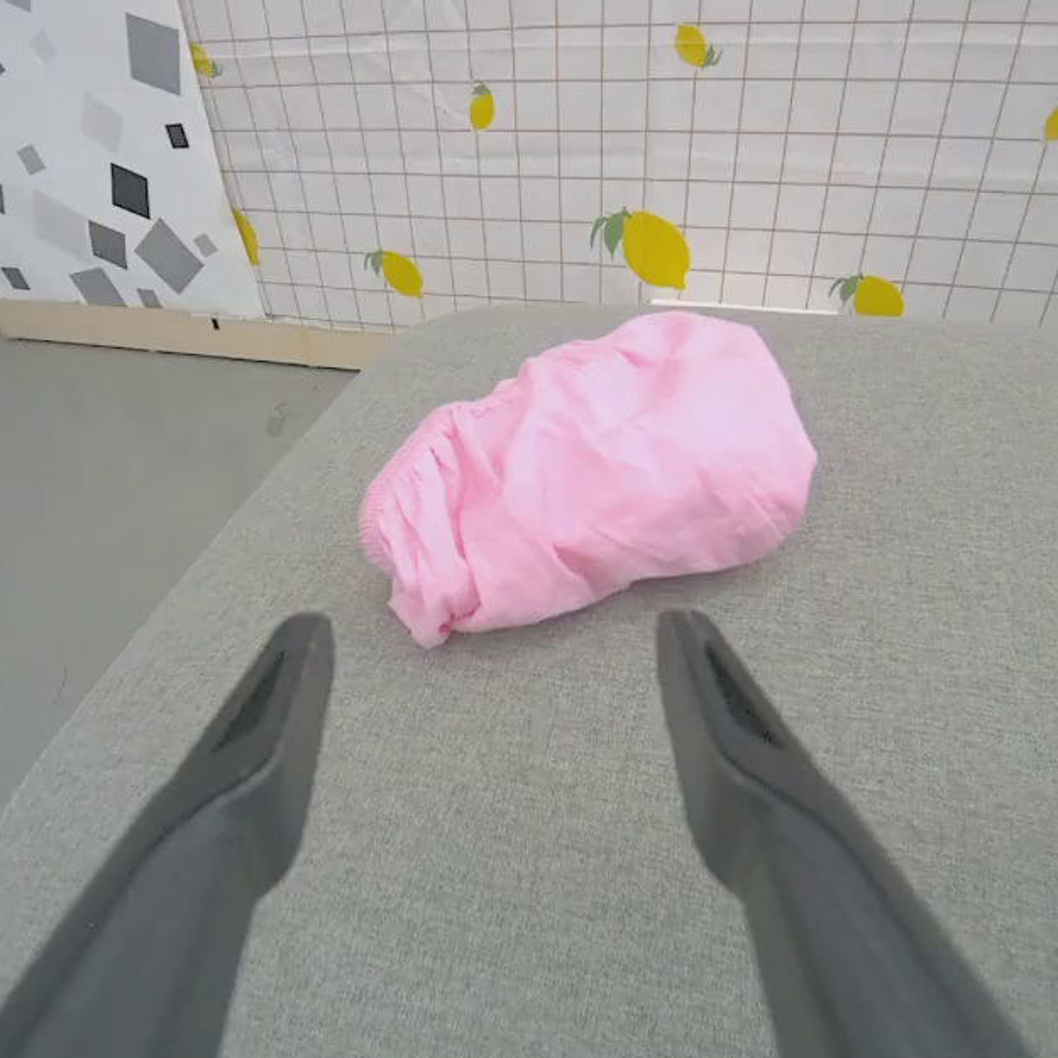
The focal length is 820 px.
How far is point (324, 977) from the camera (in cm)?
23.9
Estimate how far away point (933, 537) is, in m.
0.322
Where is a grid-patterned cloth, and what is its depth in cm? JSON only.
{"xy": [837, 154], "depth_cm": 85.1}
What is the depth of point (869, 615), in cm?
29.8
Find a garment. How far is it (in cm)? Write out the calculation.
Location: (579, 484)
Edges: (361, 533), (794, 412)
Size in the image = √((794 - 361)² + (533 - 412)²) = 450 px
Real size ≈ 16.1 cm
Distance = focal length × real size / size in the image = 820 × 16.1 / 450 = 29.3 cm
